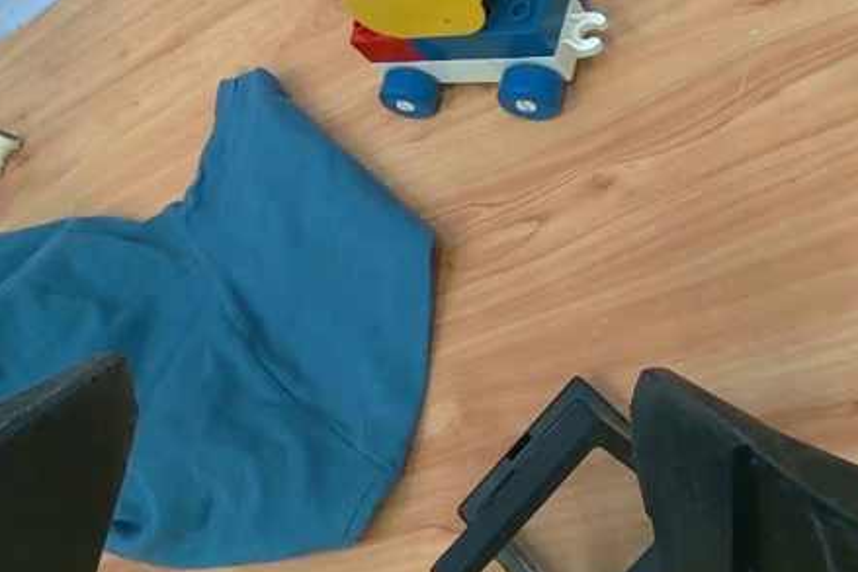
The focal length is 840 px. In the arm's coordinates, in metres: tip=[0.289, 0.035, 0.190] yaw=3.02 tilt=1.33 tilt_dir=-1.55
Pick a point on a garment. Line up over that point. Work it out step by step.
Garment: pixel (257, 293)
Where the gripper would land: (661, 504)
Gap right in the picture ≈ -0.185 m
Gap up in the picture ≈ 0.116 m
Picture right, in the arm's axes = (cos(yaw), sin(yaw)) = (cos(3.02), sin(3.02)) = (-0.993, 0.121)
Picture up, in the arm's axes = (-sin(yaw), cos(yaw)) = (-0.121, -0.993)
Move = gap right × picture right + gap up × picture up = -0.185 × (-0.993, 0.121) + 0.116 × (-0.121, -0.993) = (0.170, -0.138) m
Target = tip + move = (0.289, 0.035) + (0.170, -0.138) = (0.459, -0.103) m
Length of the move = √(0.170² + (-0.138)²) = 0.219 m
Lined up to begin with (within 0.02 m)? 0.219 ≥ 0.02, so no
